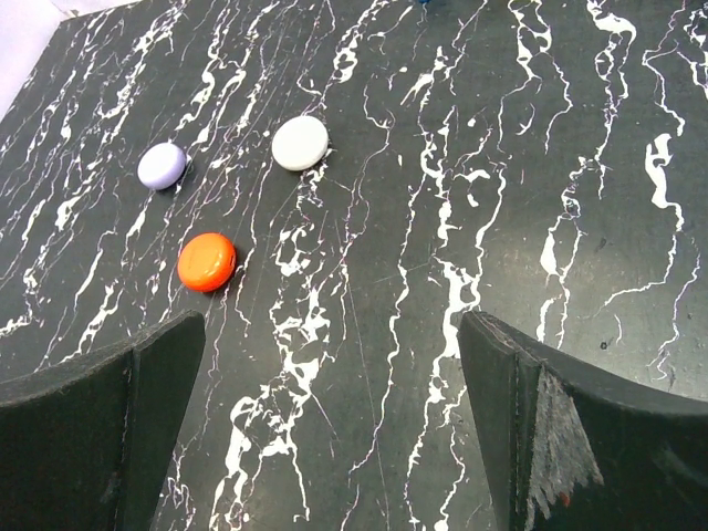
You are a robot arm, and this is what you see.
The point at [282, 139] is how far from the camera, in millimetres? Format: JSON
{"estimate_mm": 366}
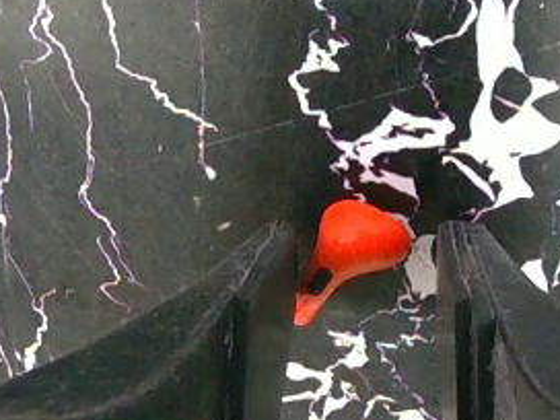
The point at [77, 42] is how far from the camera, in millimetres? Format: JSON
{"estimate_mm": 151}
